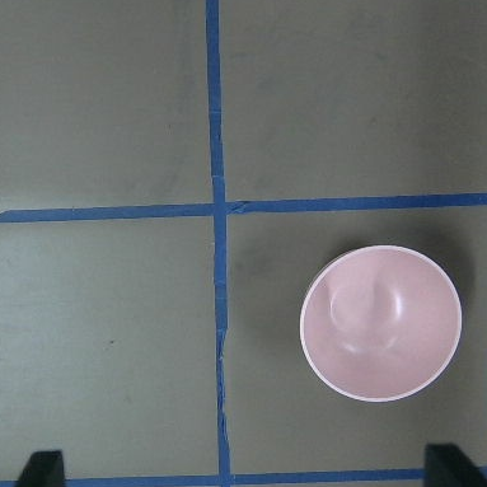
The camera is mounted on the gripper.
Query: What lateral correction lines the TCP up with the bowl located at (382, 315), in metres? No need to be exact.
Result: For the bowl located at (382, 315): 0.14 metres right.
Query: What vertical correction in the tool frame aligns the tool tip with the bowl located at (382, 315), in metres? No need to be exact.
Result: Go 0.03 metres down.
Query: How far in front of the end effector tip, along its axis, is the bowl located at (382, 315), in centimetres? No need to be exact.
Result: Roughly 32 centimetres ahead of the tips.
